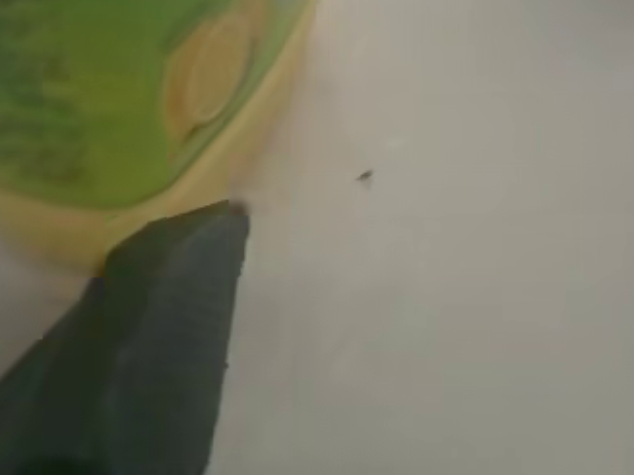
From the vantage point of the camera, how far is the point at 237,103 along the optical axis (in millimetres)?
186

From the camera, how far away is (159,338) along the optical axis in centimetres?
7.3

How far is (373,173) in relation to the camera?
0.226 metres

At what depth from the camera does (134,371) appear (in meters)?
0.069

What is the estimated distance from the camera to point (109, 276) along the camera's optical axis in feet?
0.259

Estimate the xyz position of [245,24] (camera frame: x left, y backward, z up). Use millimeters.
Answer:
(16, -172, 48)

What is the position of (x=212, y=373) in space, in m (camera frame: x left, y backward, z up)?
(0.012, -0.090, -0.015)

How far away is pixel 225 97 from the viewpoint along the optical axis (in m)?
0.178

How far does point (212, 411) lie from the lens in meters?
0.090

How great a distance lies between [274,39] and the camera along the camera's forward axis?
0.630ft

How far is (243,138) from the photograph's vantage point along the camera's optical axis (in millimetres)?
201
